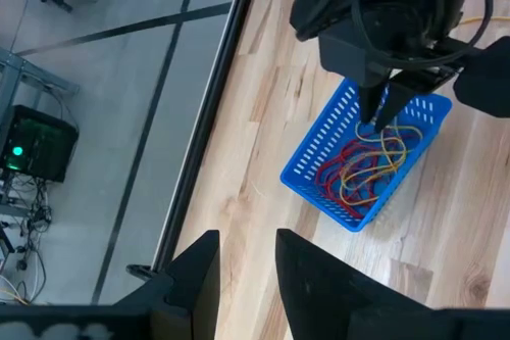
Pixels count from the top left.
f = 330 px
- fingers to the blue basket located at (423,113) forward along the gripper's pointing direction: 10.0 in
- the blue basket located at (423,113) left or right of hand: right
